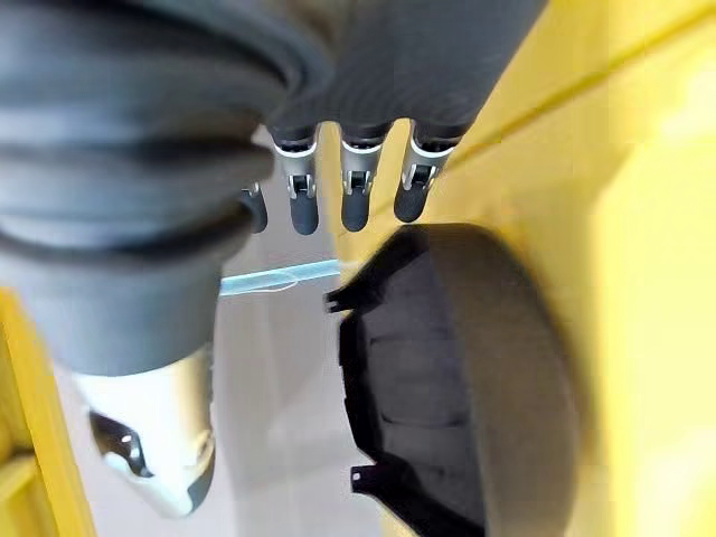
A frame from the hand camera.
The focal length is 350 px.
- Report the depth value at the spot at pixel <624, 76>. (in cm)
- around 15.4 cm
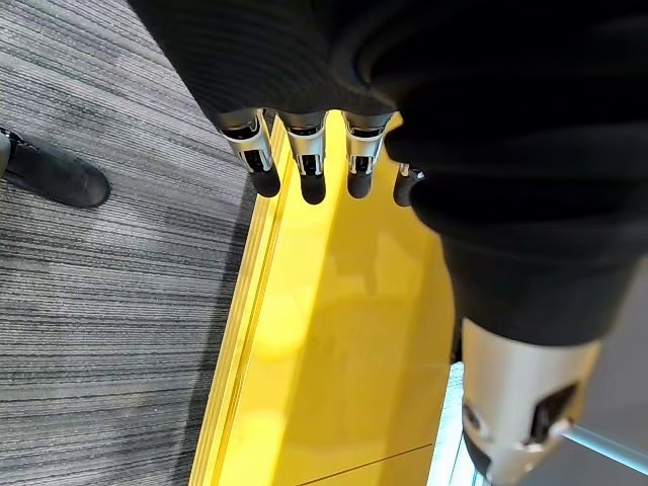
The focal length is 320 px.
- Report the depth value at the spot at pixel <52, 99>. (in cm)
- around 42.9 cm
